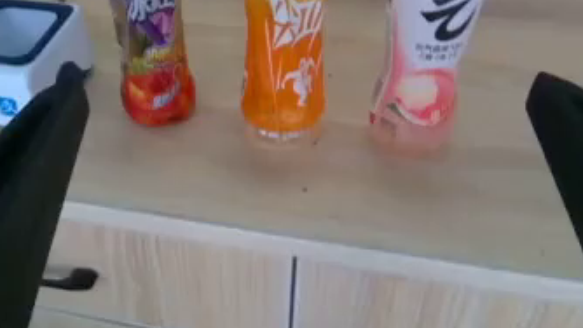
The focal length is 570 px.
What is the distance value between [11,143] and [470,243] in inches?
14.31

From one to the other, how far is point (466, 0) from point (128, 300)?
1.166ft

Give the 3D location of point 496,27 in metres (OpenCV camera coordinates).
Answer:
(0.226, -0.150, 0.624)

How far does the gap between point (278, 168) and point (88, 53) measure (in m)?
0.22

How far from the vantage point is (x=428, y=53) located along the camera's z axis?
14.15 inches

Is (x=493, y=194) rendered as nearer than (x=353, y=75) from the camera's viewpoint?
Yes

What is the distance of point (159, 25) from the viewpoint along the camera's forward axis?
1.366ft

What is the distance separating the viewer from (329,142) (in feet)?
1.59

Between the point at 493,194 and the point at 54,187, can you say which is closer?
the point at 54,187

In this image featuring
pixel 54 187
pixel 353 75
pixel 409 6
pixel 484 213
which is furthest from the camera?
pixel 353 75

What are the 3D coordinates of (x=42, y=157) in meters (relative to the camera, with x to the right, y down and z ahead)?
(-0.042, -0.001, 0.097)

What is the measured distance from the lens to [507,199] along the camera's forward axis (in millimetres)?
438

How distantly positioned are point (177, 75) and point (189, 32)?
0.558 ft

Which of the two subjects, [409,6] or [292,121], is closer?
[409,6]

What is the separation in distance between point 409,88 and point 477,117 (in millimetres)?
145

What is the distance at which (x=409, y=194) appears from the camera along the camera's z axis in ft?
1.45

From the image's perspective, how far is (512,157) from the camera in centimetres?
47.1

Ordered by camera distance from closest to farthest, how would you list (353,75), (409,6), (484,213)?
(409,6), (484,213), (353,75)

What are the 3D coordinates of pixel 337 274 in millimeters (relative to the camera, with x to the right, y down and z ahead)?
(33, 78, 415)

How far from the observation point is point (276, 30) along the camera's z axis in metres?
0.37

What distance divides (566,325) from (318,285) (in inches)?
6.72

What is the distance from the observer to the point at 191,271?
1.444 ft

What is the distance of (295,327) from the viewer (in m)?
0.47
